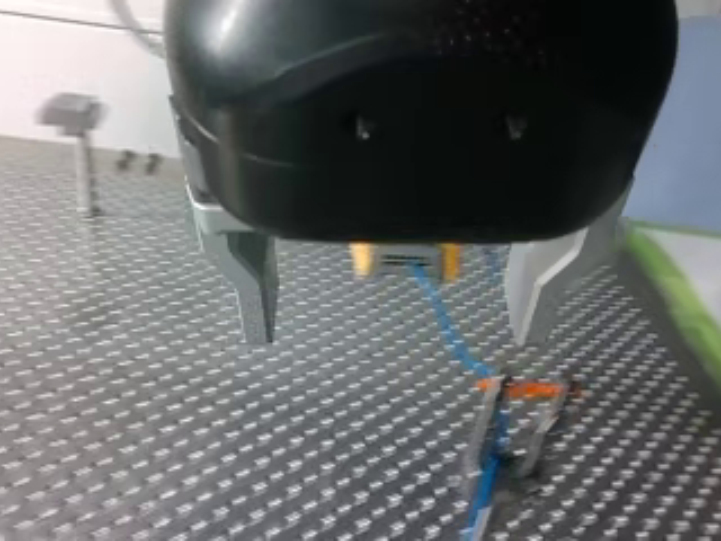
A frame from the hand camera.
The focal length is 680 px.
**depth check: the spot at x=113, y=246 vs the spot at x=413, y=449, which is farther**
The spot at x=113, y=246.

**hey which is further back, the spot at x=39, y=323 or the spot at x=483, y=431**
The spot at x=39, y=323.

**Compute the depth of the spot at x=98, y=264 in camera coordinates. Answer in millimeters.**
571 mm.

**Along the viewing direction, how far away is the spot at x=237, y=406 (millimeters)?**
450 mm.

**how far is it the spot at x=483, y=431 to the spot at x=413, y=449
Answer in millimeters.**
190 mm.

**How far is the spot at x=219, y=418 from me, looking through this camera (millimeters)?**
438 mm.

